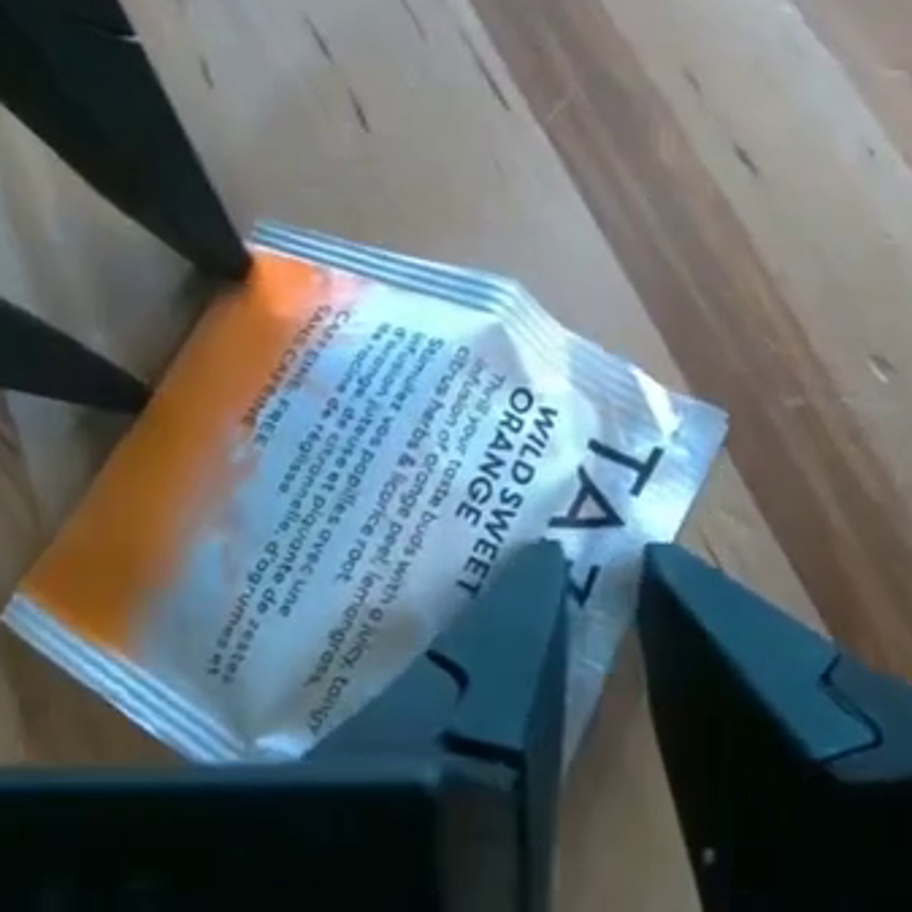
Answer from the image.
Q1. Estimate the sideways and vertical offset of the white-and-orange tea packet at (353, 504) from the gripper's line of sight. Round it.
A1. Left by 3 centimetres; up by 1 centimetre.

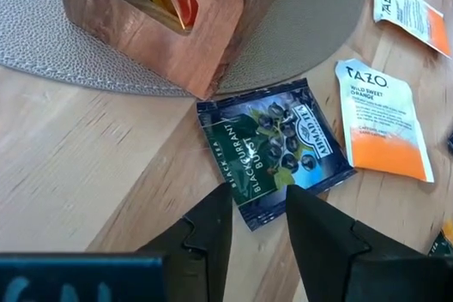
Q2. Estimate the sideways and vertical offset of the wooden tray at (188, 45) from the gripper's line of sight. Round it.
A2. Left by 3 centimetres; up by 6 centimetres.

